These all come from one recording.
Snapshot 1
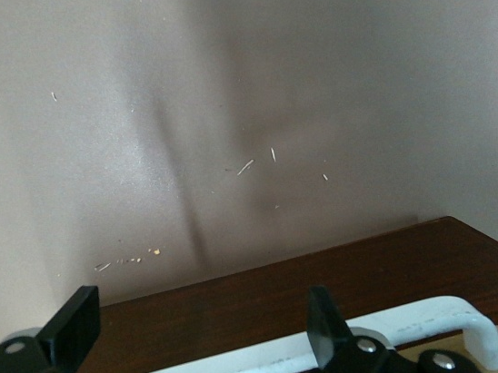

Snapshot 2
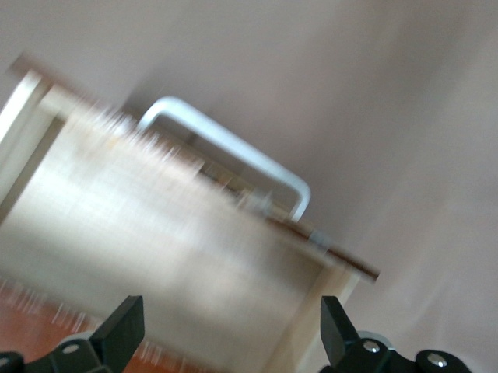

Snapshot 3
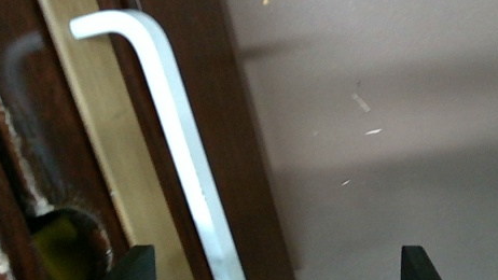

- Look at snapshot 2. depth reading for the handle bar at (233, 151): 0.418 meters
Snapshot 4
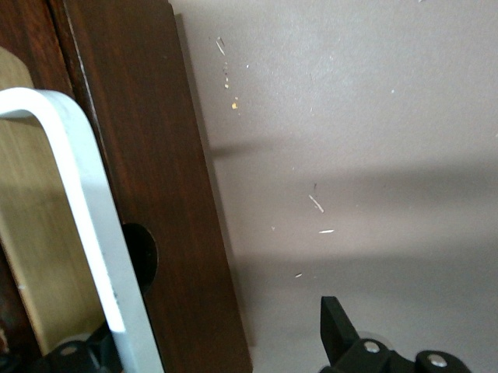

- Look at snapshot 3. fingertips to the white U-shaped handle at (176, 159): 0.055 meters
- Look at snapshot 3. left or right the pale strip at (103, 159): left
